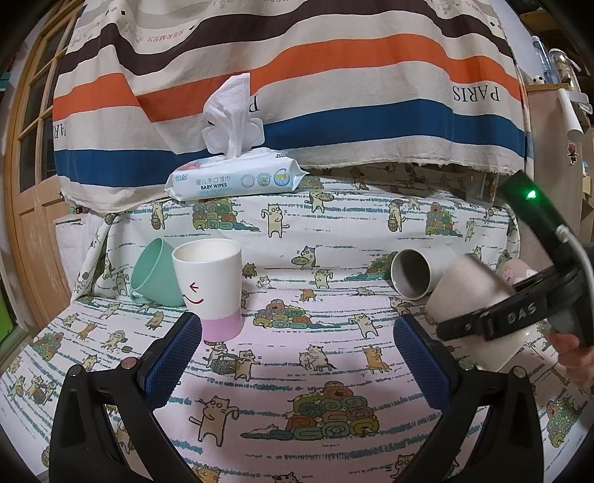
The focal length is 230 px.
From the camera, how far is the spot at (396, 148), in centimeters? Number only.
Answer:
33.3
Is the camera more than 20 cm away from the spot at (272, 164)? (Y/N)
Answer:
Y
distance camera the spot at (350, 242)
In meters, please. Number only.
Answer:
0.350
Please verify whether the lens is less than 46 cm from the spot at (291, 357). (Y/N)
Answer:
Y
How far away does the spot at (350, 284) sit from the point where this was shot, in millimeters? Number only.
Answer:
375
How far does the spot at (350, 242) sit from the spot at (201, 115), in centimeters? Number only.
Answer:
34.2
